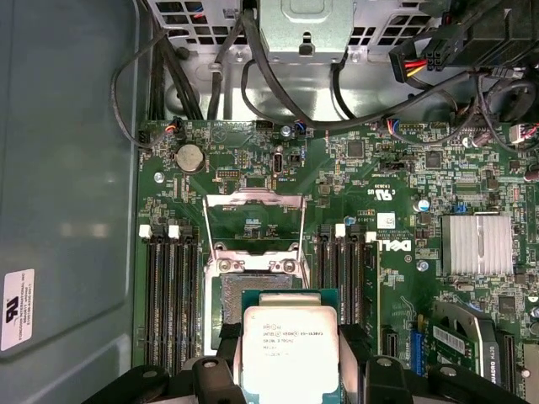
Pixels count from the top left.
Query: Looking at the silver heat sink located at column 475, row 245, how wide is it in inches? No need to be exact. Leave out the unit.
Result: 2
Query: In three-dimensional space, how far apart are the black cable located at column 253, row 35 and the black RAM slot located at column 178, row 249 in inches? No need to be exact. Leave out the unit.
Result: 6
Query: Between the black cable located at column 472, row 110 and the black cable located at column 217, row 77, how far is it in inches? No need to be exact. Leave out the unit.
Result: 8
